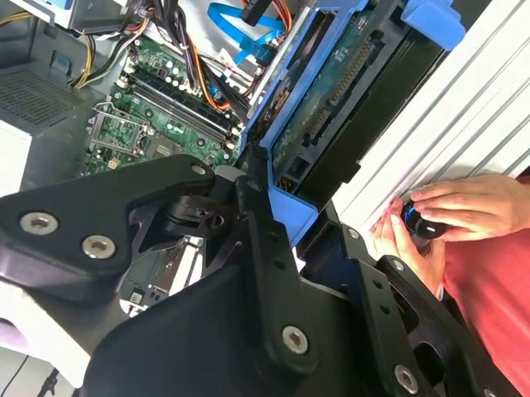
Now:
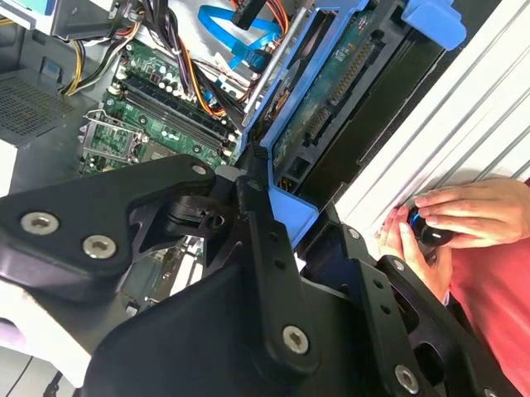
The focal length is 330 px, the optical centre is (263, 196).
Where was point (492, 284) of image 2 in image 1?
[484, 278]
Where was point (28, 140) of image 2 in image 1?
[42, 129]
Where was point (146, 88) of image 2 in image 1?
[153, 82]
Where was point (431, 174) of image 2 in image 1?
[426, 170]
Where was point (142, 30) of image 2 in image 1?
[151, 26]
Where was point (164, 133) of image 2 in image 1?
[169, 126]
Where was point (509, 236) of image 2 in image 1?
[500, 229]
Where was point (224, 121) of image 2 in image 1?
[227, 115]
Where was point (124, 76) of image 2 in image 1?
[132, 70]
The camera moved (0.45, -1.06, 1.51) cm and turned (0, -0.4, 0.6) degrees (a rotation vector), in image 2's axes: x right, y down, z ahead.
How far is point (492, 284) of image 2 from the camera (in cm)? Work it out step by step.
Same point in image 1: (484, 278)
Lens distortion: small
With the camera's turn undone = (484, 278) rotated by (0, 0.4, -0.6) degrees = (488, 276)
Parallax in y = 276 − 284 = -8 px, too small to triangulate
Depth ≈ 59.9 cm
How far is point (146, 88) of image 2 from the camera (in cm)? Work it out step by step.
Same point in image 1: (153, 82)
Lens distortion: small
With the camera's turn undone = (153, 82) rotated by (0, 0.4, -0.6) degrees = (154, 83)
Parallax in x = 154 − 146 = 8 px, too small to triangulate
Depth ≈ 37.8 cm
